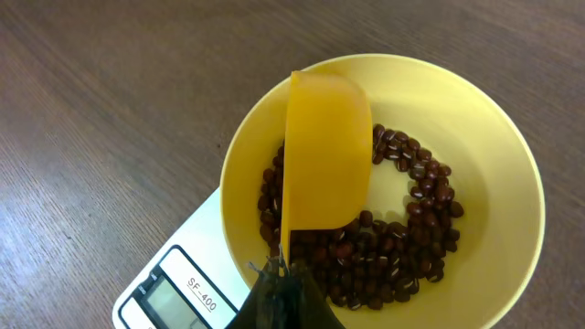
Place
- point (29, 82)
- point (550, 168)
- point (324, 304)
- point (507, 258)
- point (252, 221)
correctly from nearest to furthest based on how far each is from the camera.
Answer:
point (324, 304) < point (507, 258) < point (252, 221) < point (550, 168) < point (29, 82)

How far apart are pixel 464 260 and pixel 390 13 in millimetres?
208

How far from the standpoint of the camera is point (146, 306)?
0.573 ft

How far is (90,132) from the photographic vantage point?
0.25 metres

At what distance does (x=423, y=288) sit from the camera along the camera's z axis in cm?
13.3

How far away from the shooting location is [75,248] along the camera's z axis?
0.21 meters

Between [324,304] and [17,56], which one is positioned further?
[17,56]

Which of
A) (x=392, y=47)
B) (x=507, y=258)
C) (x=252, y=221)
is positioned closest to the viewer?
(x=507, y=258)

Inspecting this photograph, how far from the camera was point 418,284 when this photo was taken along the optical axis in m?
0.14

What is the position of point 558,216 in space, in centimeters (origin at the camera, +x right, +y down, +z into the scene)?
(16.3, 3.2, 17.8)

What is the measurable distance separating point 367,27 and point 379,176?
0.490ft

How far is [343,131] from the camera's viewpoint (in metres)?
0.11

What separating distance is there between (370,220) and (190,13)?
253mm

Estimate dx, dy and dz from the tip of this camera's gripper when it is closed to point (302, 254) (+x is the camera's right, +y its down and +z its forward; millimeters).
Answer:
(6, 10, 52)

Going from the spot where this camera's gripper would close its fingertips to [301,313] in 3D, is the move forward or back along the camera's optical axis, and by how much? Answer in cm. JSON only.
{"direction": "back", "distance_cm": 3.4}

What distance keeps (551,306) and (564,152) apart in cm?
9.7

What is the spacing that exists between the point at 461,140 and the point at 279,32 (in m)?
0.18

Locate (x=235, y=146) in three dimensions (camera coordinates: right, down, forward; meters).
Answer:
(-0.024, -0.007, 0.128)

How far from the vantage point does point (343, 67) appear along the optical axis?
13.7cm

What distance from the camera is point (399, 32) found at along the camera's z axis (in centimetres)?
24.0

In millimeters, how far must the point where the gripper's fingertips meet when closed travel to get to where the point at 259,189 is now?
59

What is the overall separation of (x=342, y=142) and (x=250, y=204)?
0.177 feet

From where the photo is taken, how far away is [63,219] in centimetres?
22.1

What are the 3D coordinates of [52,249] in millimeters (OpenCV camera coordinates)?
(-173, 63, 214)

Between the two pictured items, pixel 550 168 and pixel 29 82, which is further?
pixel 29 82

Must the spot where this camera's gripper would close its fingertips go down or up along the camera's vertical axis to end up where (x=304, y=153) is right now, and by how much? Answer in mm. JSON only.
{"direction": "up", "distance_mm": 39}

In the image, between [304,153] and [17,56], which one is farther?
[17,56]
